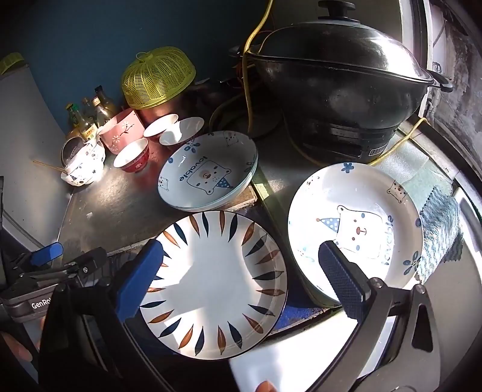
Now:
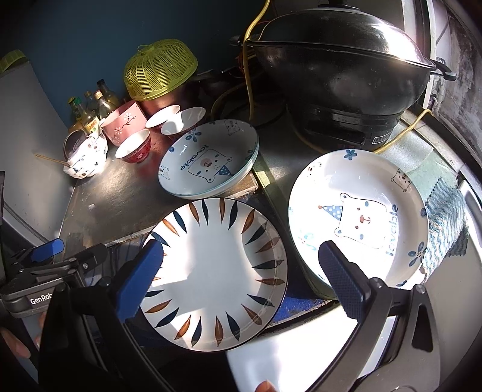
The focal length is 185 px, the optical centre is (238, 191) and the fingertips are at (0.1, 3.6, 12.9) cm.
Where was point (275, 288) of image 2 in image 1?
[276, 298]
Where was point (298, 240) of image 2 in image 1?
[297, 252]
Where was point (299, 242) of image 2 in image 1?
[298, 254]
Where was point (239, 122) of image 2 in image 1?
[237, 134]
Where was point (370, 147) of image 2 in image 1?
[366, 159]
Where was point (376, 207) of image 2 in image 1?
[372, 218]
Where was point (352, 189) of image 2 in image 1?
[349, 201]
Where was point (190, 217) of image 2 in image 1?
[191, 229]
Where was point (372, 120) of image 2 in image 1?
[370, 134]
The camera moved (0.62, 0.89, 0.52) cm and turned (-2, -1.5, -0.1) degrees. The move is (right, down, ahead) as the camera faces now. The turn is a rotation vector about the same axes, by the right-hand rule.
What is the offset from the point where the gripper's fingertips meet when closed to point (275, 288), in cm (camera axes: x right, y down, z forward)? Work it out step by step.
In image 1: (276, 298)
Lens distortion: too large to triangulate
Depth by eye ≈ 17.5 cm
Right of the camera ≈ 4.0 cm
Down from the camera ≈ 10.3 cm
Offset = (right, down, depth) - fingertips = (4.0, 10.3, 17.5) - (0.1, 3.6, 12.9) = (3.9, 6.7, 4.6) cm
Between the fingers? no
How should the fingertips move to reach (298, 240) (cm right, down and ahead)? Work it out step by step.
In image 1: (297, 252)
Lens distortion: small
Corrected for the turn = (297, 252) rotated by (2, 1.5, 0.1) degrees = (302, 246)
Parallax in y = 246 - 240 = 6 px, too small to triangulate
Depth by eye ≈ 17.0 cm
Right of the camera ≈ 5.9 cm
Down from the camera ≈ 4.8 cm
Offset = (right, down, depth) - fingertips = (5.9, 4.8, 17.0) - (0.1, 3.6, 12.9) = (5.8, 1.2, 4.1) cm
Between the fingers? no
